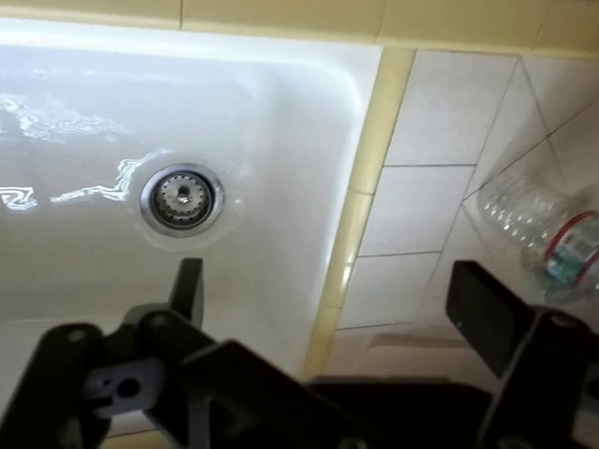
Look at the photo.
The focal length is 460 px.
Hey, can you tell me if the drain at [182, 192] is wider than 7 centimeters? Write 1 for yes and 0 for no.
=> 1
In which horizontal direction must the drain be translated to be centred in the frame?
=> right
